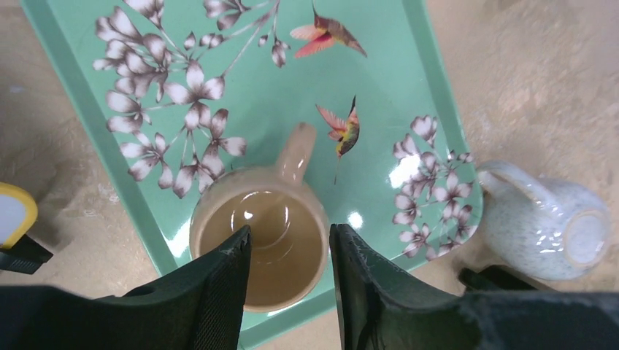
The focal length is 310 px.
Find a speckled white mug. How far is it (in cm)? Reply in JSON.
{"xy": [544, 220], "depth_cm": 26.4}
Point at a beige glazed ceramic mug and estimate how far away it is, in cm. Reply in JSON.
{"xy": [239, 193], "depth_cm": 19.8}
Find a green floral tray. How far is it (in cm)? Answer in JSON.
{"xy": [194, 76], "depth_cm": 26.4}
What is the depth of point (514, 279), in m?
0.312
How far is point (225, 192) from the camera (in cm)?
19.8
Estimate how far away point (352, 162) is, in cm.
30.1
